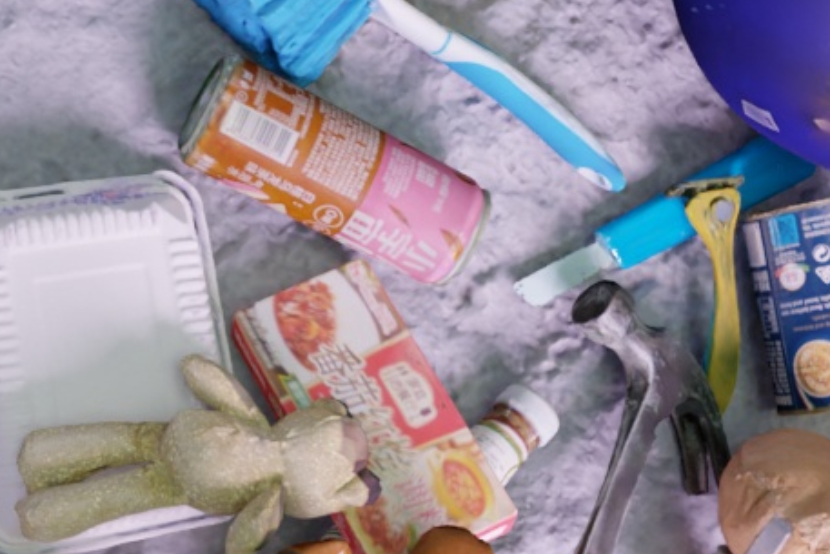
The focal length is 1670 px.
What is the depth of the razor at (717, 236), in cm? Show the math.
Edges: (720, 177), (719, 411)
Actual span across the line of sight ≈ 12.4 cm
Span in pixels = sqrt((720 - 719)^2 + (411 - 177)^2) = 234 px
Depth = focal length * actual span / span in pixels = 1670 * 12.4 / 234 = 88.5 cm
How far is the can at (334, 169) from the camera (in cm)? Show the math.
Edges: (195, 102), (473, 243)
Actual span across the line of sight ≈ 15.1 cm
Span in pixels = sqrt((473 - 195)^2 + (243 - 102)^2) = 312 px
Depth = focal length * actual span / span in pixels = 1670 * 15.1 / 312 = 80.8 cm
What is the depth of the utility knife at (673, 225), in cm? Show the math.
Edges: (519, 294), (792, 153)
Actual span across the line of sight ≈ 16.3 cm
Span in pixels = sqrt((792 - 519)^2 + (294 - 153)^2) = 307 px
Depth = focal length * actual span / span in pixels = 1670 * 16.3 / 307 = 88.7 cm
